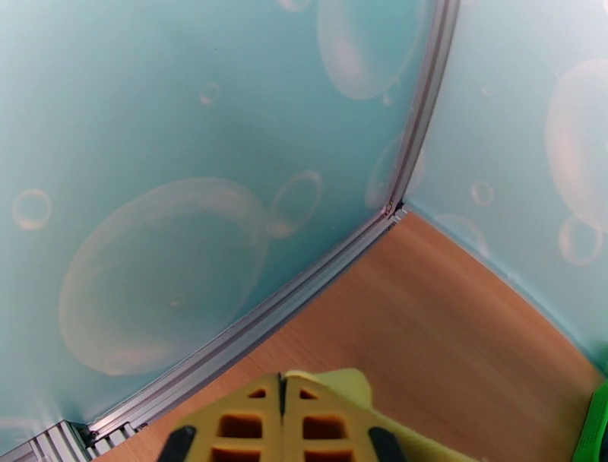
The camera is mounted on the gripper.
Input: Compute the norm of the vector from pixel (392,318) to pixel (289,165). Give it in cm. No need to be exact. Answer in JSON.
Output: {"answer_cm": 26}
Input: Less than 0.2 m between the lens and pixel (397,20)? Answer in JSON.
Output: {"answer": false}
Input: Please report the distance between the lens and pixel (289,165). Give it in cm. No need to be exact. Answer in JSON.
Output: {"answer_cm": 36}
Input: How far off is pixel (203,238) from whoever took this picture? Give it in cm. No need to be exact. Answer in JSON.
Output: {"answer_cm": 32}
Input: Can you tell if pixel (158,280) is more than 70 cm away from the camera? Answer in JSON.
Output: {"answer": false}
